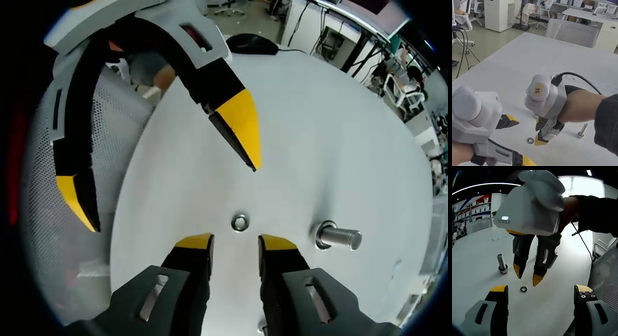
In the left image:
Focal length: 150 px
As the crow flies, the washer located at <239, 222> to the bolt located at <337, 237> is 10.6 centimeters.
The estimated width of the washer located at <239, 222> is 1.9 centimeters.
